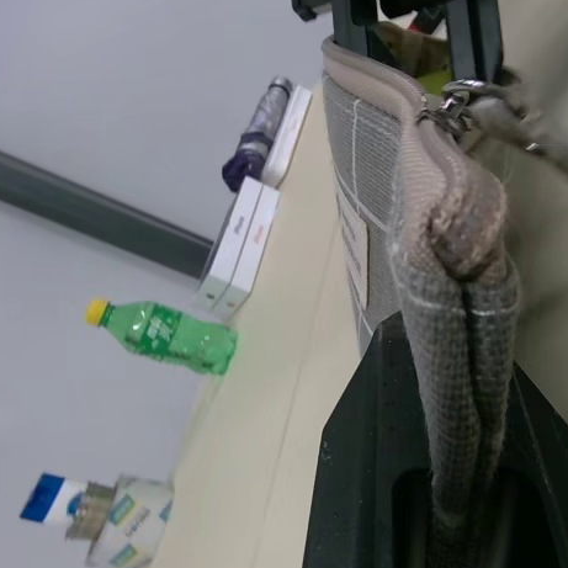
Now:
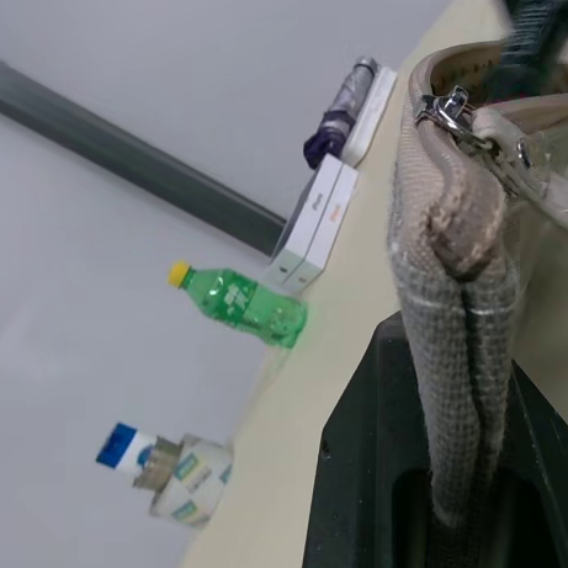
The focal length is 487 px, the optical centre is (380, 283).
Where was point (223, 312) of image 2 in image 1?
[148, 346]
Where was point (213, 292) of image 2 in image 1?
[136, 327]
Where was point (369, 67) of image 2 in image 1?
[283, 87]
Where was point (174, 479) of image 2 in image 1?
[109, 525]
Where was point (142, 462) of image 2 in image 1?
[72, 512]
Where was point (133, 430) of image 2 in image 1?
[60, 479]
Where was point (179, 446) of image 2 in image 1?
[113, 489]
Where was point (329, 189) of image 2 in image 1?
[250, 211]
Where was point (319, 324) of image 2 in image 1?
[248, 348]
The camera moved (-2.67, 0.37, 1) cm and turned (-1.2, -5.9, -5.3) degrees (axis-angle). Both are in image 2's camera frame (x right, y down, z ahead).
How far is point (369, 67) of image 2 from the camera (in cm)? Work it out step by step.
In image 1: (283, 87)
Lens distortion: small
With the camera's turn undone = (283, 87) rotated by (1.2, 5.9, 5.3) degrees = (352, 72)
Parallax in x = 352 − 369 = -17 px
Pixels from centre = 352 − 380 = -28 px
Depth = (focal length × move right − pixels from centre × move ahead) ÷ parallax = (487 × (-2.67) − (-28) × 1) ÷ (-17) = (-1300.29 − (-28)) ÷ (-17) = -1272.29 ÷ (-17) = 74.8 cm
